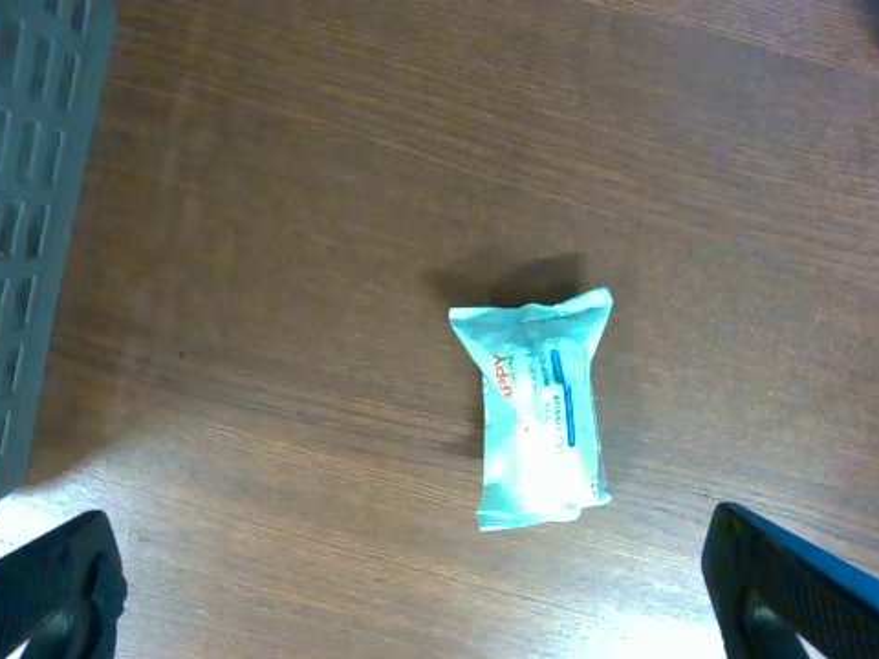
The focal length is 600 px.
Counting only the direction the gripper points, the unscanned teal wipes packet @ x=542, y=407 is ahead of the jaw tips by 18.9 cm.
To bring the tool in line with the unscanned teal wipes packet @ x=542, y=407, nudge it right.
